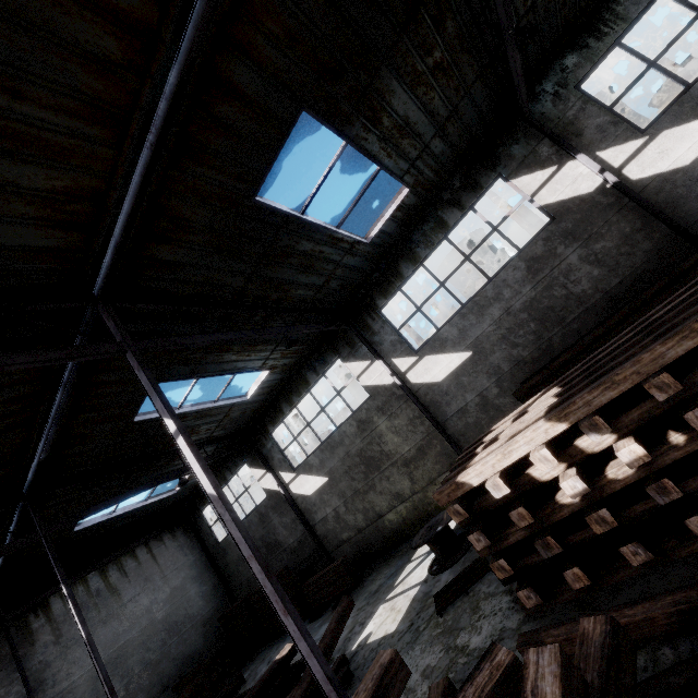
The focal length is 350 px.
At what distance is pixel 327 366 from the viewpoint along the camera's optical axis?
14.0 m

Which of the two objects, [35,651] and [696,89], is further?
[35,651]

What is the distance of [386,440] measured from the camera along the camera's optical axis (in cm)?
1298

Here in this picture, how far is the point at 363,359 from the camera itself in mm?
13086

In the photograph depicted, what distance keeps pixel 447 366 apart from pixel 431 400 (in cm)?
132

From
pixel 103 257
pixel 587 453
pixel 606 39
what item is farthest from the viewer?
pixel 606 39

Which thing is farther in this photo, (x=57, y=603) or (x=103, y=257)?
(x=57, y=603)

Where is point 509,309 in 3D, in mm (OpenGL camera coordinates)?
(4746, 1174, -10297)

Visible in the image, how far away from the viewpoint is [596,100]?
345 inches

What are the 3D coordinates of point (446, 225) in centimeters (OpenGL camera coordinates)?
(306, 388, -1095)

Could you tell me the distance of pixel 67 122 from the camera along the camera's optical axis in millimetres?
4461

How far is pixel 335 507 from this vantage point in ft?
48.0

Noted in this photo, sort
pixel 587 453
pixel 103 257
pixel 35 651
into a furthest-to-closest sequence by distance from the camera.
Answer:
pixel 35 651
pixel 103 257
pixel 587 453

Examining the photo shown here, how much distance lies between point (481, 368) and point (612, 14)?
9251mm

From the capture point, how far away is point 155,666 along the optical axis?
1544 cm

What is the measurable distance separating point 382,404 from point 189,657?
15.5m

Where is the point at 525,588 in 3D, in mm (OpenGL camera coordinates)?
(2421, -3290, -4797)

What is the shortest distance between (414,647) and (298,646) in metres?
2.84

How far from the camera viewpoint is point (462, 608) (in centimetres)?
644

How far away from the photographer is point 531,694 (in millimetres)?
1836

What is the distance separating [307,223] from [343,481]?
1026 centimetres

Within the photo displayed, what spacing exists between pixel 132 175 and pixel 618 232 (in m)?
10.7

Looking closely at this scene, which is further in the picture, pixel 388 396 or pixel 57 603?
pixel 57 603
